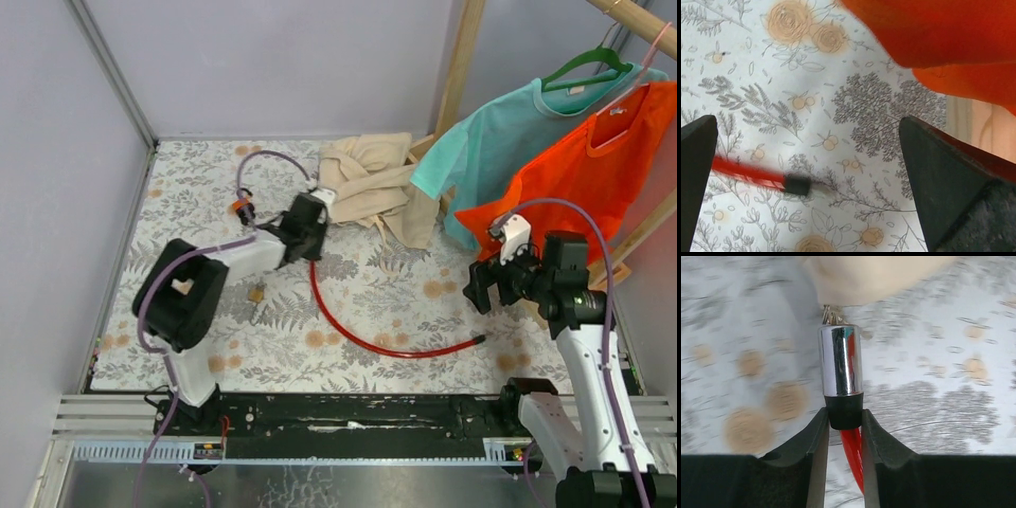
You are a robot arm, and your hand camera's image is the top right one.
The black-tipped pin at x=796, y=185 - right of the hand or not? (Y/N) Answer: N.
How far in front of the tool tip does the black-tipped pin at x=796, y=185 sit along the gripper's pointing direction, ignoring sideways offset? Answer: 37 mm.
